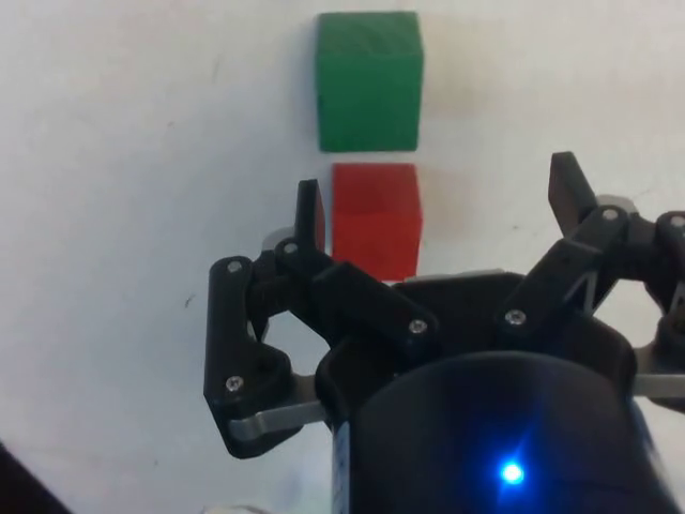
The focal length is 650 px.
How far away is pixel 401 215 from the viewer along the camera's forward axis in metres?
0.344

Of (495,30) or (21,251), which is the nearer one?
(495,30)

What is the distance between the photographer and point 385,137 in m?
0.311

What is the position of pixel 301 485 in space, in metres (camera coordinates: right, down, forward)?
(-0.041, 0.207, 0.623)

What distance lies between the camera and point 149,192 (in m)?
0.393

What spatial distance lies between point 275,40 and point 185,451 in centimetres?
39.0

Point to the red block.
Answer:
(375,217)

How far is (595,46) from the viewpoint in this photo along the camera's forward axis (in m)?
0.335

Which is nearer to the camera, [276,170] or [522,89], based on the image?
[522,89]

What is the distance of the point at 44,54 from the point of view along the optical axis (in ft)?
1.101

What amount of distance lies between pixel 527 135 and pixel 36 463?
1.662 ft

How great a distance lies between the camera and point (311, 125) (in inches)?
14.27

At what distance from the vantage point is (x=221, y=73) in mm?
342

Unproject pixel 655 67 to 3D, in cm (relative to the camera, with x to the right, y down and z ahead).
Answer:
(16.3, -10.5, 34.4)

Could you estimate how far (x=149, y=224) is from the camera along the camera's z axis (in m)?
0.409

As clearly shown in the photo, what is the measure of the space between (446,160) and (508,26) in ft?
0.265

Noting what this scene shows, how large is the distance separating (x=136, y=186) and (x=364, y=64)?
0.173 metres

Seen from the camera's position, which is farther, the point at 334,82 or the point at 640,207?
the point at 640,207
